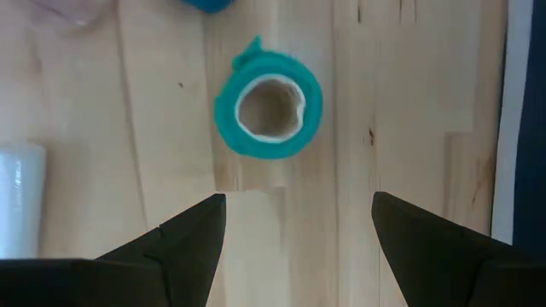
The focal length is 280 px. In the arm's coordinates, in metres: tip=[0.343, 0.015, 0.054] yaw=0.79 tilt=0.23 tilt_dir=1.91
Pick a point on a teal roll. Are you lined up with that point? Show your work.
Teal roll: at (258, 62)
Going straight down, the gripper lands at: (280, 167)
Offset right in the picture: about -0.015 m
Offset up in the picture: about 0.054 m
Picture right, in the arm's axes = (cos(yaw), sin(yaw)) = (cos(0.79), sin(0.79)) = (0.704, 0.710)
Picture up, in the arm's axes = (-sin(yaw), cos(yaw)) = (-0.710, 0.704)
Move = offset right * picture right + offset up * picture up = -0.015 * (0.704, 0.710) + 0.054 * (-0.710, 0.704) = (-0.049, 0.027) m
New position = tip + move = (0.343, 0.015) + (-0.049, 0.027) = (0.294, 0.042) m
Distance to move = sqrt((-0.049)^2 + 0.027^2) = 0.056 m
Lined up (within 0.02 m)? 0.056 >= 0.02, so no
